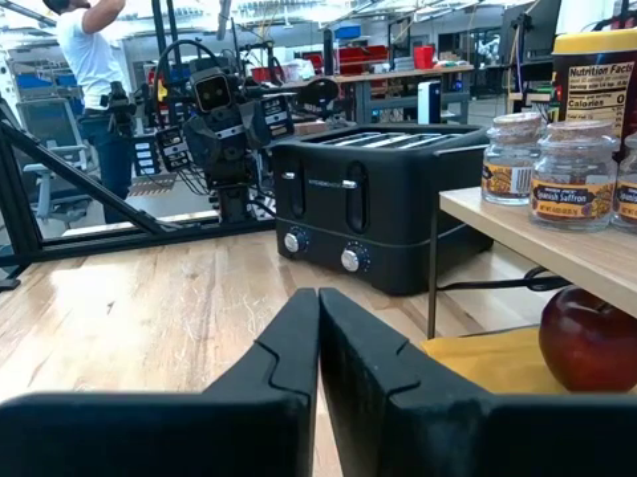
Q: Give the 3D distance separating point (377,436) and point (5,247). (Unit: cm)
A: 83.8 cm
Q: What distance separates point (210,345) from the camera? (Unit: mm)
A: 415 mm
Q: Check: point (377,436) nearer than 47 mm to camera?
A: no
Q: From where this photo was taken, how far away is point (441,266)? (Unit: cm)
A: 53.0 cm
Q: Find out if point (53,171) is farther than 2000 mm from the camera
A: no
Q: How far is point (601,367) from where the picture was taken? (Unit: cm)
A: 30.9 cm
